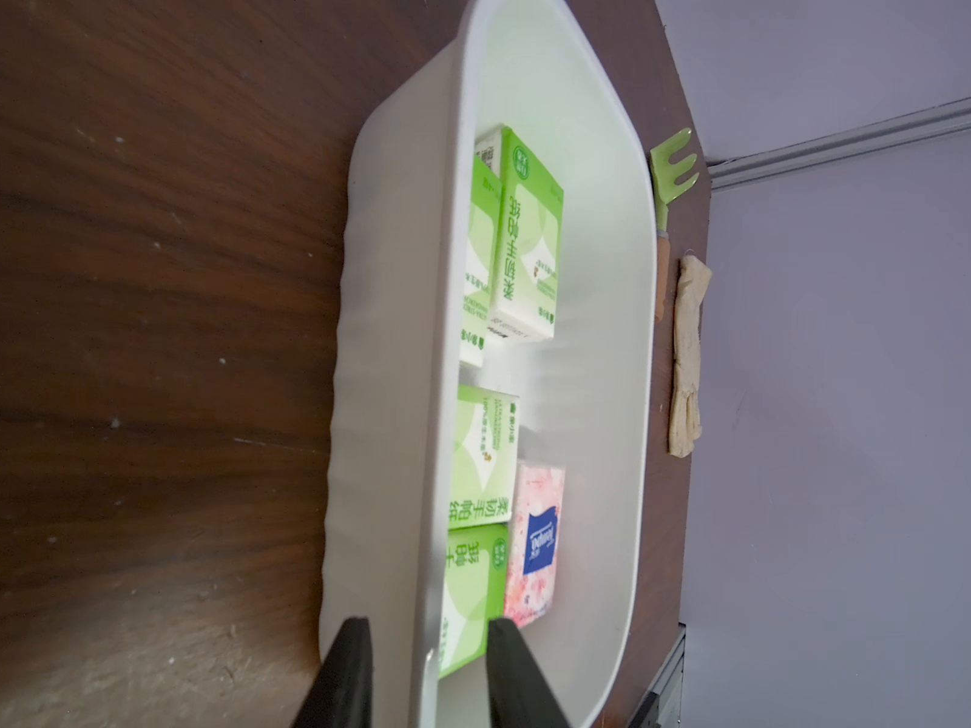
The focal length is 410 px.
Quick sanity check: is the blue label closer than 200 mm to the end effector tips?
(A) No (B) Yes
(B) Yes

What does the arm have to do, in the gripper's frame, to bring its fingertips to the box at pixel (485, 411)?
Right 19 mm, up 5 mm, forward 82 mm.

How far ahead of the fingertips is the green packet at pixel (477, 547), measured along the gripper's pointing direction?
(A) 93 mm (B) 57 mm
(B) 57 mm

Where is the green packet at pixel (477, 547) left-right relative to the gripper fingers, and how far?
Right 15 mm.

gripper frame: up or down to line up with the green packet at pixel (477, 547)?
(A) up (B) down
(B) down

